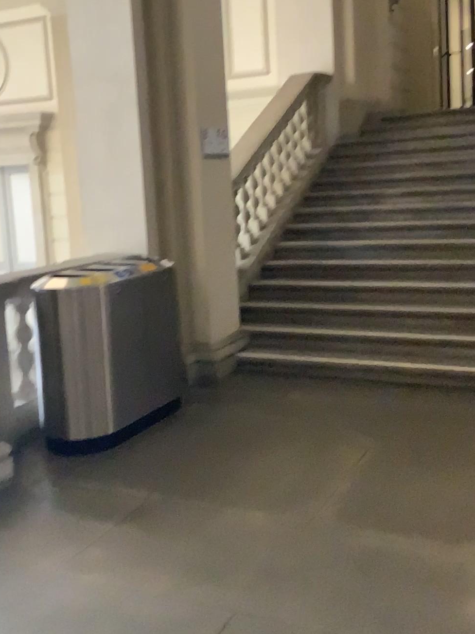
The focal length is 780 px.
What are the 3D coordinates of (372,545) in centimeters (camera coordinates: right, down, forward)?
(55, 93, 332)

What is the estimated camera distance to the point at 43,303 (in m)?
4.39

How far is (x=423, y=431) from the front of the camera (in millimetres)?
4561

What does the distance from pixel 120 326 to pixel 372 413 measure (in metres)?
1.63

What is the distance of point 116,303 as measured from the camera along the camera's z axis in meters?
4.60

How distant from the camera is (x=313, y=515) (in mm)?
3619

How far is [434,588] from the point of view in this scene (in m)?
2.96

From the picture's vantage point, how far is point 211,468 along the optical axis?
4.21 meters

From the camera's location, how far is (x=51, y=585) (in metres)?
3.13

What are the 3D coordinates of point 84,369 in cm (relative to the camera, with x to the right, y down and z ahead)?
(-87, 30, 444)

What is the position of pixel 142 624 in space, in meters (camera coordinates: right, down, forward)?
(-0.34, 1.08, 2.82)

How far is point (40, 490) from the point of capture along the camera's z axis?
13.2 feet

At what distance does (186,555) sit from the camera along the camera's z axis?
3.31m
